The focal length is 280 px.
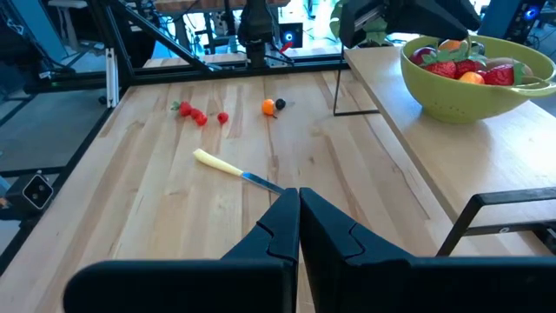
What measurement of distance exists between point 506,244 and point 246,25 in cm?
66.9

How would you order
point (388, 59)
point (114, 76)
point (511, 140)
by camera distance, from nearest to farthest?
1. point (511, 140)
2. point (388, 59)
3. point (114, 76)

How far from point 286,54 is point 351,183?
0.531m

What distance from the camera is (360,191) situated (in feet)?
1.497

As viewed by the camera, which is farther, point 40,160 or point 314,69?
point 314,69

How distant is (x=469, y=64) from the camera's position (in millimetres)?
293

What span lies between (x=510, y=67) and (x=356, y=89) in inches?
17.55

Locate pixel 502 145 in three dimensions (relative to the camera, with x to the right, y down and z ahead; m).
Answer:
(0.251, -0.011, 0.309)

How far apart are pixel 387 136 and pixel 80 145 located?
2.043 ft

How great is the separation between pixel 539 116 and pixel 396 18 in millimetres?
227

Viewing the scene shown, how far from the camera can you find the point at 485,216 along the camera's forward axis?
23.7cm

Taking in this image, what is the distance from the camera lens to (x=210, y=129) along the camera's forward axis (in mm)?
601

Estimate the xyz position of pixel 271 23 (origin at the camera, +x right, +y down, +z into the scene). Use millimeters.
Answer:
(-12, -328, 702)

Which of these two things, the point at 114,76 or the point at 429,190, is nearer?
the point at 429,190

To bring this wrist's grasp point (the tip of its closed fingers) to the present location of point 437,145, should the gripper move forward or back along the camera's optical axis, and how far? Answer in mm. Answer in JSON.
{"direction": "forward", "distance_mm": 203}

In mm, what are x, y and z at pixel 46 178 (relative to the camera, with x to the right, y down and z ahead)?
(-376, 38, 458)

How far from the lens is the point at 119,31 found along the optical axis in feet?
2.285

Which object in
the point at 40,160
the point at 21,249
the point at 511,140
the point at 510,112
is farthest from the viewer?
the point at 40,160

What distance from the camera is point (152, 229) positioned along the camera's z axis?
414 millimetres

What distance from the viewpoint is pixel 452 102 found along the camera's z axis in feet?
0.974

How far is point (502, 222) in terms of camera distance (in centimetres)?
23.4

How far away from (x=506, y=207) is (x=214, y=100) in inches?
23.72

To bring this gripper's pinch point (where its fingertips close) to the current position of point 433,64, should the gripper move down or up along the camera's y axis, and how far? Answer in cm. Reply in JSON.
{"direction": "up", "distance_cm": 11.9}

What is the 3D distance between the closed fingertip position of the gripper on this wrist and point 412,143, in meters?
0.255

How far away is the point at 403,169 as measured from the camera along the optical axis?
0.490 meters

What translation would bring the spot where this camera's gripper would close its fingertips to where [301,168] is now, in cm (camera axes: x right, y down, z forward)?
(3.5, 0.4, 39.3)
